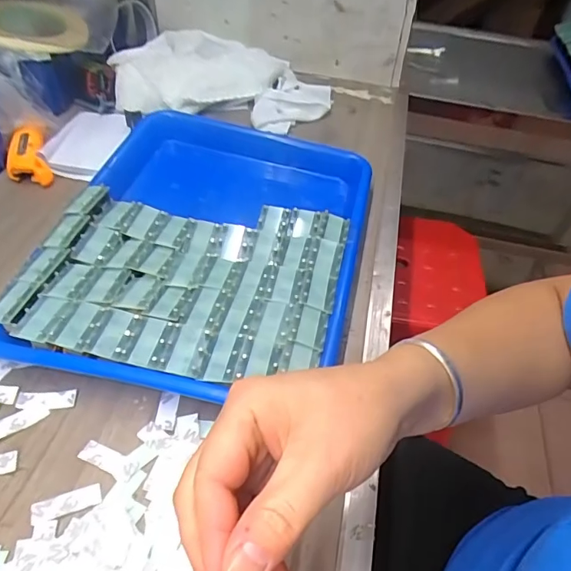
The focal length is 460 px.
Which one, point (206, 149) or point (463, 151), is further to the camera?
point (463, 151)

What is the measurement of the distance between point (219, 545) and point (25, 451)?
18.7 cm

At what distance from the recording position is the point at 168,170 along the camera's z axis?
498 millimetres

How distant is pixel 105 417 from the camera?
0.30 metres

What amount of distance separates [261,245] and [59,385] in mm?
185

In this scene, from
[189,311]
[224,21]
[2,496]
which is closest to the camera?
[2,496]

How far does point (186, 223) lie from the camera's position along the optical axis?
0.39 metres

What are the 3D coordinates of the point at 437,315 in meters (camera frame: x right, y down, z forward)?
(0.247, 0.051, 0.741)

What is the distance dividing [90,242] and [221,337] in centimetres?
14.1

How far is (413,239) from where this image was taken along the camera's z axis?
851mm

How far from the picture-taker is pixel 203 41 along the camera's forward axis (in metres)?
0.66

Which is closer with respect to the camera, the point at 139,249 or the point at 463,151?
the point at 139,249

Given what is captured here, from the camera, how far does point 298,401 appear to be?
0.18 meters

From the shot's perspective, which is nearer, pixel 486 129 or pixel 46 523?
pixel 46 523

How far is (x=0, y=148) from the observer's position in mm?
480

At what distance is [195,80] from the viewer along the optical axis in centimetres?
60.4

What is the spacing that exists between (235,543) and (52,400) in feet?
0.68

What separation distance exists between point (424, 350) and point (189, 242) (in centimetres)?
22.2

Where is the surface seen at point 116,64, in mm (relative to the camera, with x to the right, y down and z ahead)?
(-213, -275, 609)

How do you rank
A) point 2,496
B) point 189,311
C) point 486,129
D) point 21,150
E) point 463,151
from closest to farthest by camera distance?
point 2,496, point 189,311, point 21,150, point 486,129, point 463,151

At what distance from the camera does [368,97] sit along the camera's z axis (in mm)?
692

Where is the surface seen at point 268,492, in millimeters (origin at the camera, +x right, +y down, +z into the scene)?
(-6, 78, 164)

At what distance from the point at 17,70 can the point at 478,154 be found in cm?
107.4
